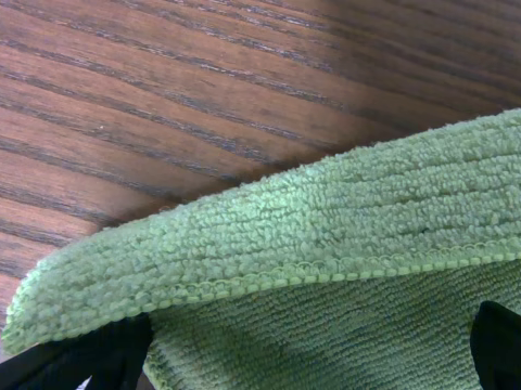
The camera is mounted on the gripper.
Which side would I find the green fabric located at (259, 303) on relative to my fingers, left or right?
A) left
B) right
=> A
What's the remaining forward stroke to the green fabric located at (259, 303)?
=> 5 millimetres
